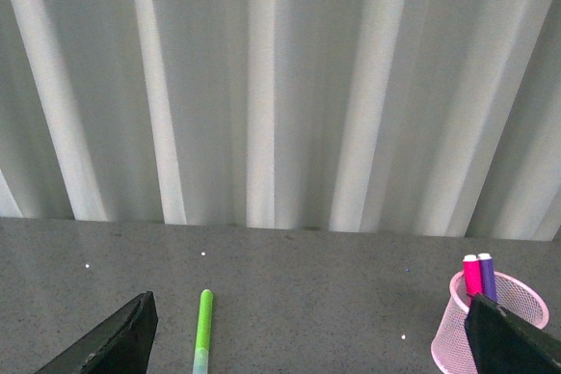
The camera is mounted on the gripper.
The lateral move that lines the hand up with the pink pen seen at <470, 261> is 7.4 inches right.
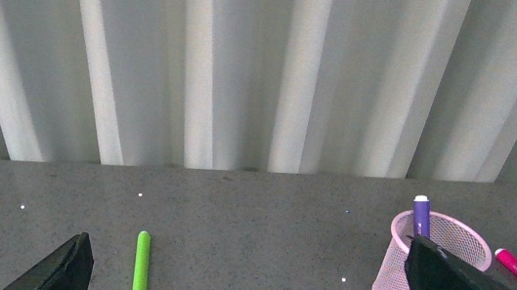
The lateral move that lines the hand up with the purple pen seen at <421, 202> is 8.4 inches right.
